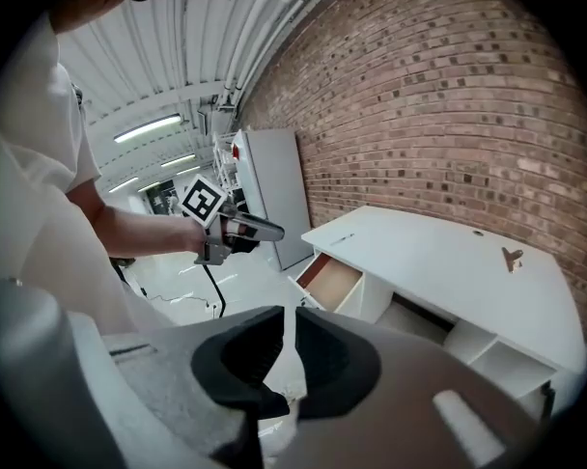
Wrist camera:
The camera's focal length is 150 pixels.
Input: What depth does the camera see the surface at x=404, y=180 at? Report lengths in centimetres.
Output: 74.0 cm
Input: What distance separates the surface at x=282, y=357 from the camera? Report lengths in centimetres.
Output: 82.6 cm
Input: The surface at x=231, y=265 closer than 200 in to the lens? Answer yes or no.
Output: Yes
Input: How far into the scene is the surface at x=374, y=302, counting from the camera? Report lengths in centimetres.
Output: 72.8 cm
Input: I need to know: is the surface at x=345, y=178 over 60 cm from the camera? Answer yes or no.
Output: Yes
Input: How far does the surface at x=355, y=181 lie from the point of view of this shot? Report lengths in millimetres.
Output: 1055 mm
